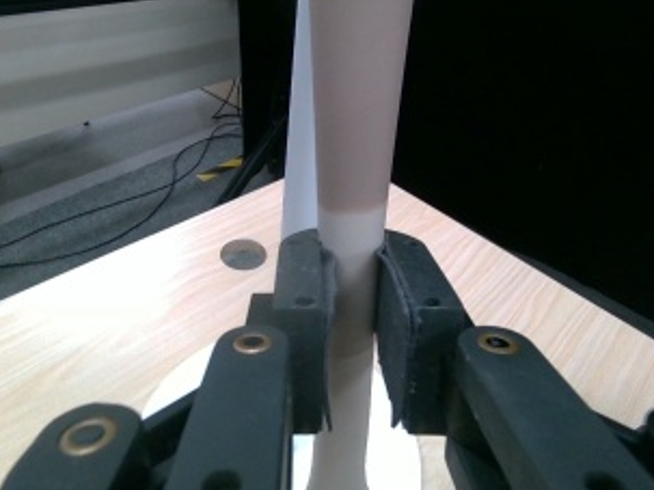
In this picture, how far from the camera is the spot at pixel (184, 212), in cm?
161.1 centimeters
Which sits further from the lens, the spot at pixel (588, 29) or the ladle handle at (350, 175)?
the spot at pixel (588, 29)
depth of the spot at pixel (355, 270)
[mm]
97 millimeters
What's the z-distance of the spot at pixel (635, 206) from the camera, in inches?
35.3 inches
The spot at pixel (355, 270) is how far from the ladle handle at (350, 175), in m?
0.021 meters
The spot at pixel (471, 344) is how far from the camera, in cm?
7.3 centimeters
